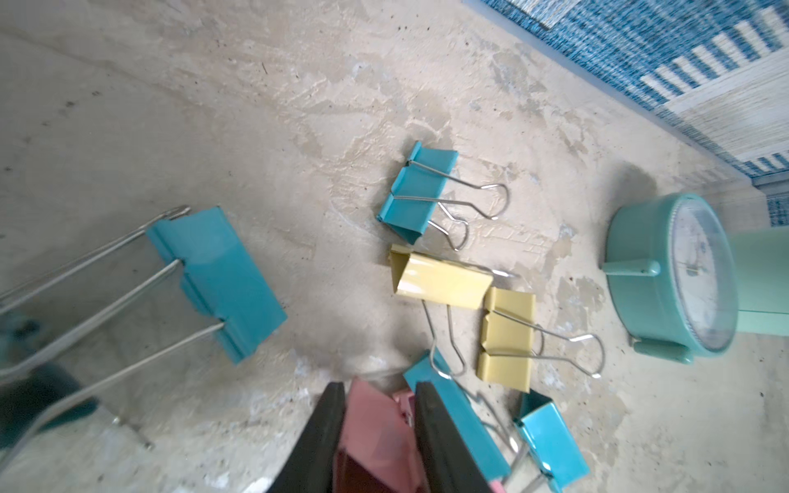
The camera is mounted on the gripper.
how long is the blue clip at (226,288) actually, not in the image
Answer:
About 48 millimetres
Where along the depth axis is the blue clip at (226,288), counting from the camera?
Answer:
About 95 millimetres
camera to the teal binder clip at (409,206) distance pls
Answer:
About 141 millimetres
